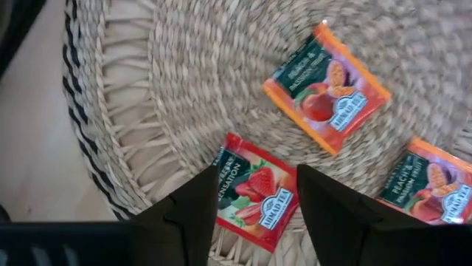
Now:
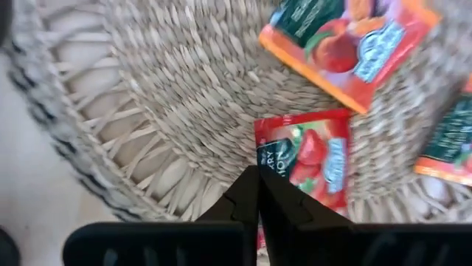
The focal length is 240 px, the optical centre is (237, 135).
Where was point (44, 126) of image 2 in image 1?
[77, 125]
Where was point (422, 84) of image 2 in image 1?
[380, 141]
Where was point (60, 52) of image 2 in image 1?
[107, 71]
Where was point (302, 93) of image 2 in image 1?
[289, 133]
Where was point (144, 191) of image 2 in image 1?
[145, 194]
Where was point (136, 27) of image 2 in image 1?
[172, 63]
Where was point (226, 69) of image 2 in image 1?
[233, 105]
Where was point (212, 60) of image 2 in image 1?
[224, 96]
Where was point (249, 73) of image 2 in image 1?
[251, 111]
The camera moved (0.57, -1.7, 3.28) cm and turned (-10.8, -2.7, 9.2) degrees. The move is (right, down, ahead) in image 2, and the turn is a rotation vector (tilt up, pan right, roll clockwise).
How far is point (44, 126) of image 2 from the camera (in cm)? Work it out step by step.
Same point in image 1: (77, 125)
Lens distortion: small
Corrected for the turn = (77, 125) rotated by (10.8, 2.7, -9.2) degrees = (87, 105)
Disparity in x = 87 - 44 = 43 px
Pixels from centre = 87 - 237 = -150 px
Depth = (focal length × move right - pixels from centre × move ahead) / disparity = (240 × 0.57 - (-150) × 3.28) / 43 = (136.8 - (-492)) / 43 = 628.8 / 43 = 14.6 cm
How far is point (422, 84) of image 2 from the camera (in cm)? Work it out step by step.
Same point in image 1: (380, 141)
Lens distortion: small
Corrected for the turn = (380, 141) rotated by (10.8, 2.7, -9.2) degrees = (395, 70)
Disparity in x = 395 - 422 = -27 px
Pixels from centre = 395 - 237 = 158 px
Depth = (focal length × move right - pixels from centre × move ahead) / disparity = (240 × 0.57 - 158 × 3.28) / (-27) = (136.8 - 518.24) / (-27) = -381.44 / (-27) = 14.1 cm
